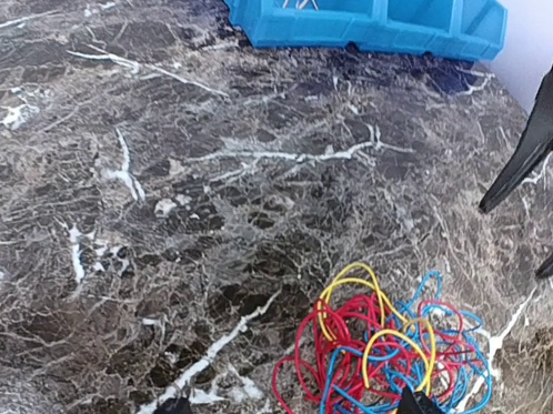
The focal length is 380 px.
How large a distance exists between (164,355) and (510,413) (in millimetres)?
275

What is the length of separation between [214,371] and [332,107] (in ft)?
0.893

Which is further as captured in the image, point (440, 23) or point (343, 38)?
point (440, 23)

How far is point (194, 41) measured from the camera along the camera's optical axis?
37.1cm

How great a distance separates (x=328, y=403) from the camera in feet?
0.684

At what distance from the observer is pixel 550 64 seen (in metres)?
0.536

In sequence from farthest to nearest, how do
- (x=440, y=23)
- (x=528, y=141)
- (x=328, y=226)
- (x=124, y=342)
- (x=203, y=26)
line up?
(x=440, y=23), (x=203, y=26), (x=328, y=226), (x=124, y=342), (x=528, y=141)

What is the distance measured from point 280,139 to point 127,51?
0.585ft

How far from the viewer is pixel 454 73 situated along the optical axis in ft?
1.686

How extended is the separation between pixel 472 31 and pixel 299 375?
63.0 cm

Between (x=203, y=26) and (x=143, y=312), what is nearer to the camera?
(x=143, y=312)

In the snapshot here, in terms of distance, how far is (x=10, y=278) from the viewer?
0.200 meters

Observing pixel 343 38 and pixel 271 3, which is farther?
pixel 343 38

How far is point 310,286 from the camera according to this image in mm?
260

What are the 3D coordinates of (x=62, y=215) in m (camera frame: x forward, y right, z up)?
(0.233, -0.146, -0.006)

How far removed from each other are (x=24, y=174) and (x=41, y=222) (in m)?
0.045

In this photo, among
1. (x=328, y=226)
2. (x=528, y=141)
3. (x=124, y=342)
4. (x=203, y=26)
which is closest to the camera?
(x=528, y=141)

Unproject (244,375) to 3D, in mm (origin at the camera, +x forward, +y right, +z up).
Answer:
(215, -20, -102)

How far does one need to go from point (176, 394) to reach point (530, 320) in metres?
0.322

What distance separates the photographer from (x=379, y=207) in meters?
0.318

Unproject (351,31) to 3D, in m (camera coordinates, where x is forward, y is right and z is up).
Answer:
(0.399, 0.084, 0.201)

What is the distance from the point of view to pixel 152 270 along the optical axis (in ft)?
0.767

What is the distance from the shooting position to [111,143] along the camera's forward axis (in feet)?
0.904
